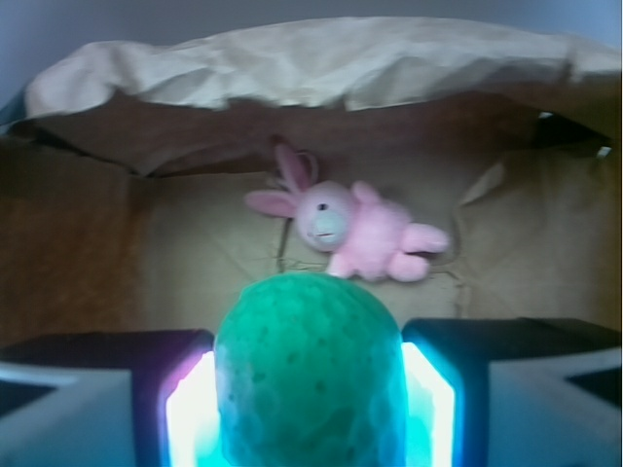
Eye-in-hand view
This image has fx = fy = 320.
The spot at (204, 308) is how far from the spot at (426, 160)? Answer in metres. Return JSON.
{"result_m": 0.163}
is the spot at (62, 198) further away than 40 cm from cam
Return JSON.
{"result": false}
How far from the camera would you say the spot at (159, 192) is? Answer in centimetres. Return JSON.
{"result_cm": 21.8}
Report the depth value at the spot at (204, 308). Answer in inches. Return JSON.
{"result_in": 8.0}
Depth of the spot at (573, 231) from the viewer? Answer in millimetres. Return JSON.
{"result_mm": 158}
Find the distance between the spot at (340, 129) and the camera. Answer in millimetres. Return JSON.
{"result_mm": 185}
